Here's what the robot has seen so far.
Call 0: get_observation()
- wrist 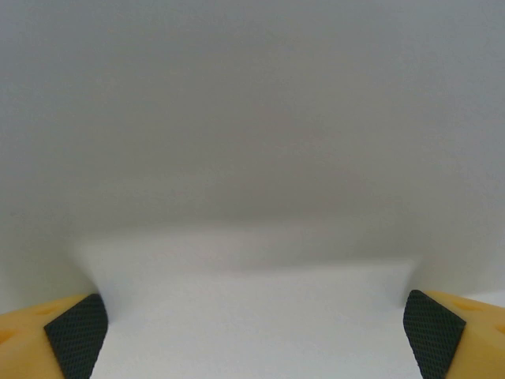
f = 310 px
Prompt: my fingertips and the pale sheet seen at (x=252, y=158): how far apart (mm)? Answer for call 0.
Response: 46

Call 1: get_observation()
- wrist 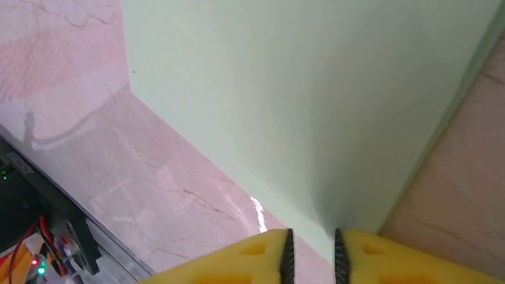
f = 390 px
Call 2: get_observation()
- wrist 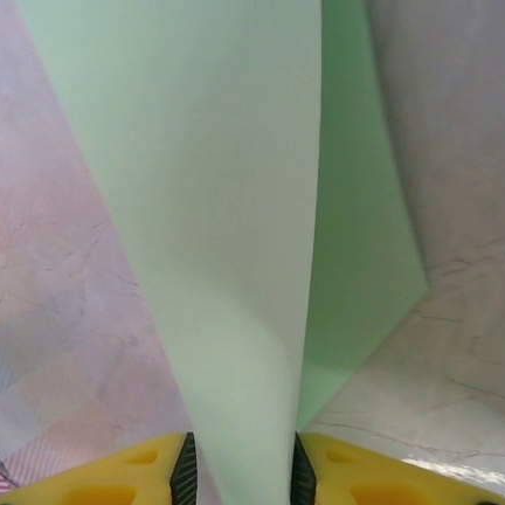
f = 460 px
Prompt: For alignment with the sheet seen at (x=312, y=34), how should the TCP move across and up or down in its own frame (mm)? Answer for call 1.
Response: left 1, then up 51

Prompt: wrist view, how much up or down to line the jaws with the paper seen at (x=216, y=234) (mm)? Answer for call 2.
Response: up 30

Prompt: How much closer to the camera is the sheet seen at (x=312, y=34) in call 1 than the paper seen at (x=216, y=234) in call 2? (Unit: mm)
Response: 46

